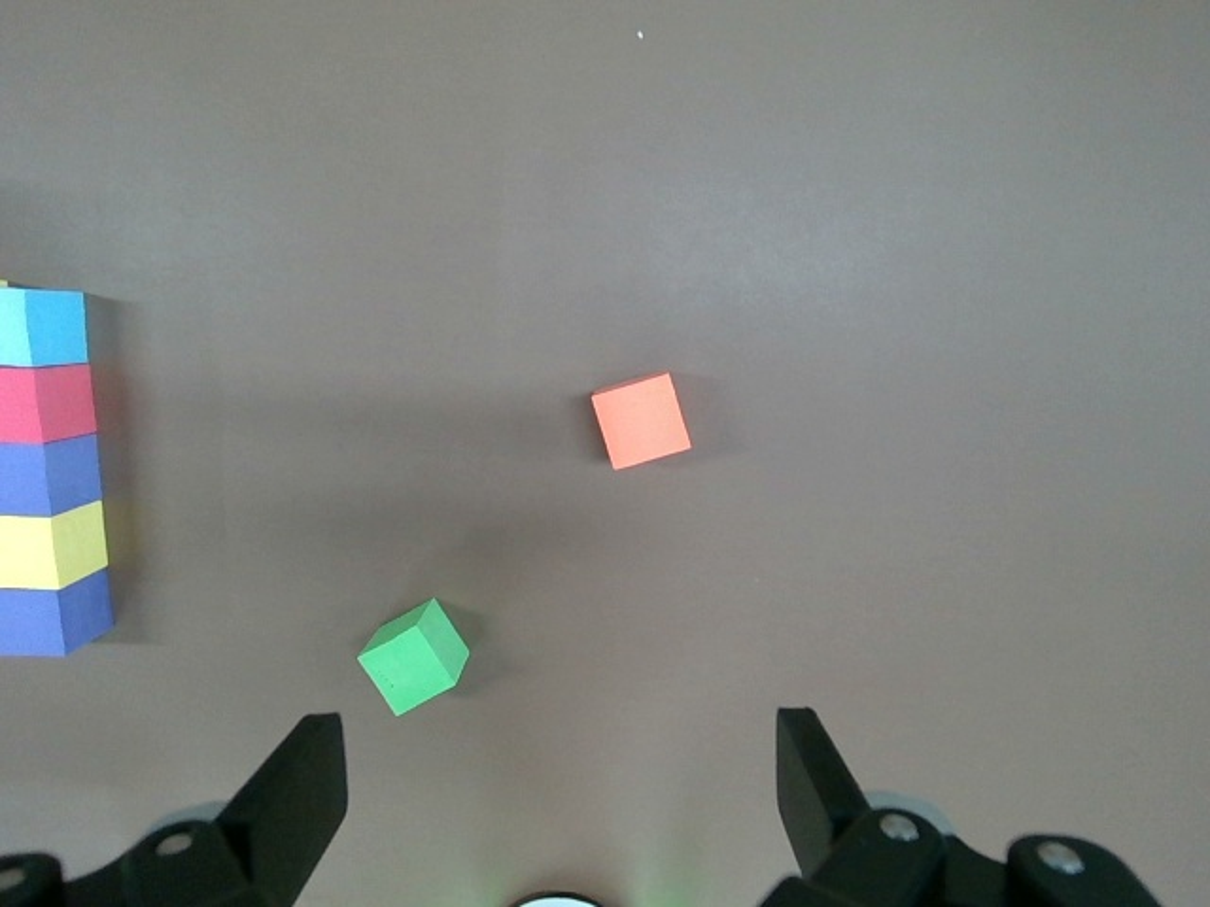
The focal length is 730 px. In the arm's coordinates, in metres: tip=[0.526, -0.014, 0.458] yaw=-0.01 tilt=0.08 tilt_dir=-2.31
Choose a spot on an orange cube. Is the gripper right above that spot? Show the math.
Orange cube: at (639, 416)
Where the gripper would land: (618, 441)
Error right in the image ≈ 0.017 m
Error up in the image ≈ 0.019 m
Image right, in the arm's axes = (cos(yaw), sin(yaw)) = (cos(-0.01), sin(-0.01)) = (1.000, -0.010)
Image up, in the arm's axes = (-sin(yaw), cos(yaw)) = (0.010, 1.000)
Move = error right * image right + error up * image up = 0.017 * (1.000, -0.010) + 0.019 * (0.010, 1.000) = (0.017, 0.019) m
New position = tip + move = (0.526, -0.014) + (0.017, 0.019) = (0.543, 0.005) m
Distance to move = sqrt(0.017^2 + 0.019^2) = 0.025 m
Lined up (within 0.02 m)? 0.025 >= 0.02, so no
